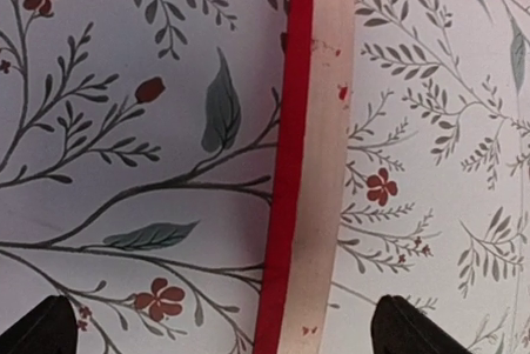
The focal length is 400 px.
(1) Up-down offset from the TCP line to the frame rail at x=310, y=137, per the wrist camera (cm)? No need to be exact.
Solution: 3 up
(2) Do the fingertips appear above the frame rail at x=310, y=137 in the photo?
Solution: No
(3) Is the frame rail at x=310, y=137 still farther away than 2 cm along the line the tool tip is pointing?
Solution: Yes
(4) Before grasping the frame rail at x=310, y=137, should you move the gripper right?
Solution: Yes
